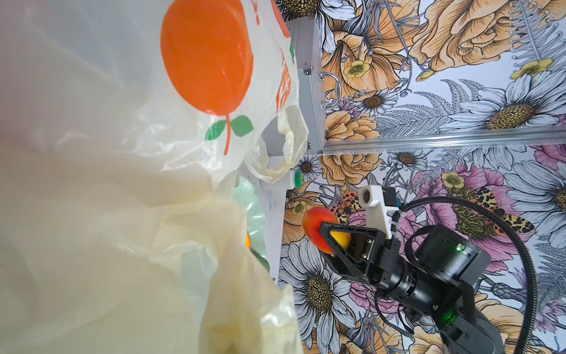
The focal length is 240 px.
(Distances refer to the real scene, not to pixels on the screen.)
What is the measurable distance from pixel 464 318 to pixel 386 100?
61.2cm

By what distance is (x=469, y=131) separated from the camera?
2.980ft

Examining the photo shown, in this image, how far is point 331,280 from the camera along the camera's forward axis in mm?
846

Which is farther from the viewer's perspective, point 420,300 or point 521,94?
point 521,94

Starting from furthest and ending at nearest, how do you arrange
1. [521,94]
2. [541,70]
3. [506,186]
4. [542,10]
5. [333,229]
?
[506,186] → [521,94] → [541,70] → [542,10] → [333,229]

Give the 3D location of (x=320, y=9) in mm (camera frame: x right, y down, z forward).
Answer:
(80, -349, 570)

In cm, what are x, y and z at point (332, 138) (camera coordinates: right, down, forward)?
(19.0, -14.3, 100.5)

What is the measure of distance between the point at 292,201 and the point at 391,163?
38.9cm

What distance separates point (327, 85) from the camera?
2.503ft

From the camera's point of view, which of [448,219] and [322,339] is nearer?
[322,339]

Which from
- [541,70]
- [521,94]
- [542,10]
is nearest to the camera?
[542,10]

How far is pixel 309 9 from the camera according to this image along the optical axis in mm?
570

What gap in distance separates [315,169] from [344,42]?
0.483 m

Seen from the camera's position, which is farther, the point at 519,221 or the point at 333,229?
the point at 519,221

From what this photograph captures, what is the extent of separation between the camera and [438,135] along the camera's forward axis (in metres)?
0.934

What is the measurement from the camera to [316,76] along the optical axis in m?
0.515

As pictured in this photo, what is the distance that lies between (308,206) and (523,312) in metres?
0.637

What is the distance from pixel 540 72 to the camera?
70.2 cm

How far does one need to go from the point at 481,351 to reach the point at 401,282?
12.0 cm

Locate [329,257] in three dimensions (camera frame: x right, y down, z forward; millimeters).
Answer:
(71, 118, 391)

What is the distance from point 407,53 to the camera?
26.16 inches

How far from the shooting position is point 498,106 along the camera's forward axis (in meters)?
0.808

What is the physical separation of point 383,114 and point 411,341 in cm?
65.4
